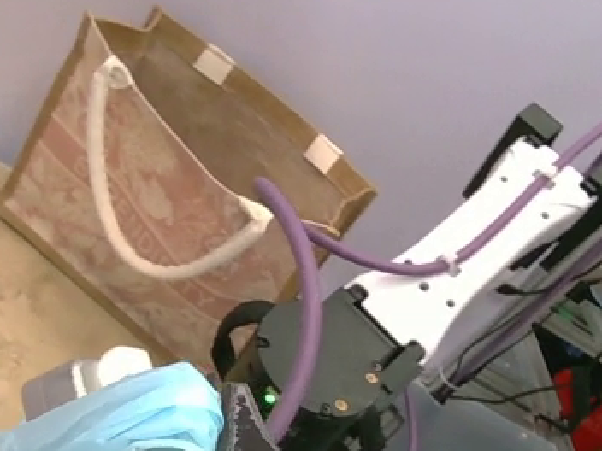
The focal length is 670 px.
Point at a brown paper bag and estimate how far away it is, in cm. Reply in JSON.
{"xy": [197, 128], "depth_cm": 78.7}
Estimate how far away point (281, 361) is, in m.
0.28
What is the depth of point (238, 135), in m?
0.79
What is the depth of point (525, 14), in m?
0.70
